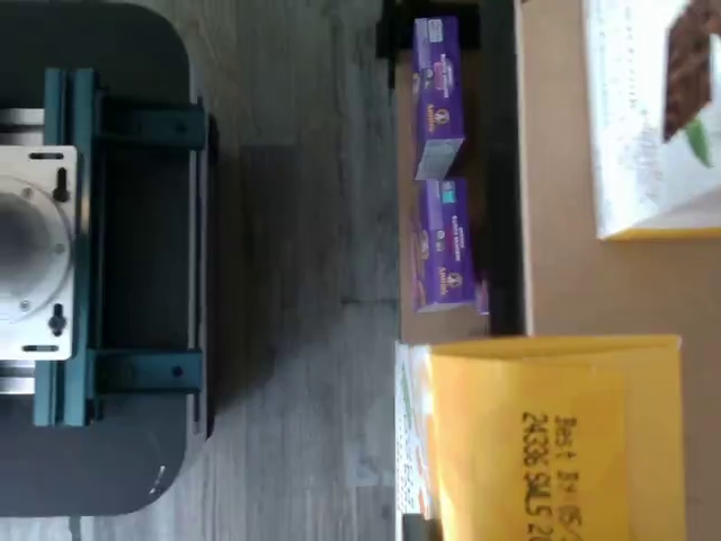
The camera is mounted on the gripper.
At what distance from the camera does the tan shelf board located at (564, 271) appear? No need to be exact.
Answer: approximately 29 cm
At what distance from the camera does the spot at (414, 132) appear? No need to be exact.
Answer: approximately 87 cm
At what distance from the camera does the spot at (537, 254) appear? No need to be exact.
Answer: approximately 29 cm
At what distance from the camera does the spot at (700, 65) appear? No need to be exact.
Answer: approximately 20 cm
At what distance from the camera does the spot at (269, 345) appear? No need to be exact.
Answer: approximately 100 cm
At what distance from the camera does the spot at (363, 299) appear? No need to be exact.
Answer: approximately 101 cm
